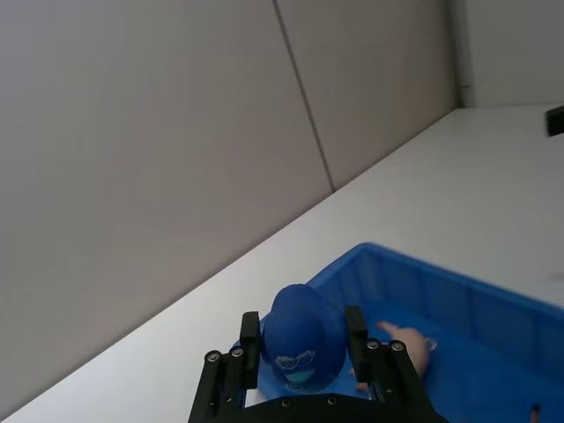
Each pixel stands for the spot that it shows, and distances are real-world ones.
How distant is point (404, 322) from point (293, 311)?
231 mm

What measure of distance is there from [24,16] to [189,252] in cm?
35.2

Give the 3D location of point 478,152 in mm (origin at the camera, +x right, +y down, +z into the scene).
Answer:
(379, -115, 659)

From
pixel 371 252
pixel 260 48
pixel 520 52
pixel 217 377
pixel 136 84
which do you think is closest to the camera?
pixel 217 377

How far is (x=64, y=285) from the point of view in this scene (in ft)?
1.45

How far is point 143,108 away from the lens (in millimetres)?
468

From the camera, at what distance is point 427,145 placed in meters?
0.77

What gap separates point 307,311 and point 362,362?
33mm

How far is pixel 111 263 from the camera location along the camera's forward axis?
1.542 ft

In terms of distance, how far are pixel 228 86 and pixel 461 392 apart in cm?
48.6

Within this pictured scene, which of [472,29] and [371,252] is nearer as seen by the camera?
[371,252]

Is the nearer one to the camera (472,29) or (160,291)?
(160,291)

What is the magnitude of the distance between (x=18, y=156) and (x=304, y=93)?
0.44 meters

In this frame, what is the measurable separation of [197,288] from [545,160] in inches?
23.60

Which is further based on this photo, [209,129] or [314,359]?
[209,129]

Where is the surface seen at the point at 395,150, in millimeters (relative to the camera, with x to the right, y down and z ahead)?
(269, -148, 816)

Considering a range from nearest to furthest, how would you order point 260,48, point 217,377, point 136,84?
point 217,377
point 136,84
point 260,48

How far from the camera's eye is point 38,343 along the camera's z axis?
436 millimetres

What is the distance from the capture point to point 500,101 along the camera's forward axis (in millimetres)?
879

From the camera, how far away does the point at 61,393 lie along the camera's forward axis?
1.399 ft

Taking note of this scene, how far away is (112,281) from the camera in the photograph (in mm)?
476

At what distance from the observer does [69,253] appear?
436 millimetres

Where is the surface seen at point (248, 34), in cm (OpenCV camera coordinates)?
(-5.2, -28.1, 54.3)
